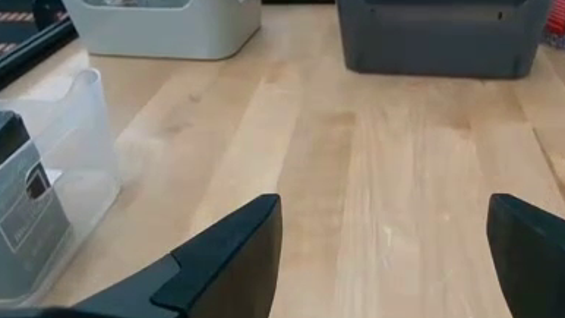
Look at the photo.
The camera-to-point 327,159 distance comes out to 34 cm.
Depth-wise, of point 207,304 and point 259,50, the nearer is point 207,304.
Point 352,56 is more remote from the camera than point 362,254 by 18 cm.
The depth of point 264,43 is 54 cm.
